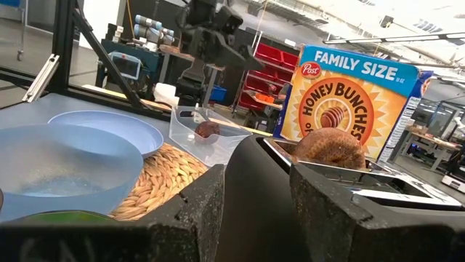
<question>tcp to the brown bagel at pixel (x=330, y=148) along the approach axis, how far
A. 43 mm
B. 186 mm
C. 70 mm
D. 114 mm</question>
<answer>D</answer>
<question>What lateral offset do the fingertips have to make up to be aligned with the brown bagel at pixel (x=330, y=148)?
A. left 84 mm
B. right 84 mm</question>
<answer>B</answer>
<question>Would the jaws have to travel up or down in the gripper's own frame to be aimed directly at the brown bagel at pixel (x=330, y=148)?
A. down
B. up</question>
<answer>A</answer>
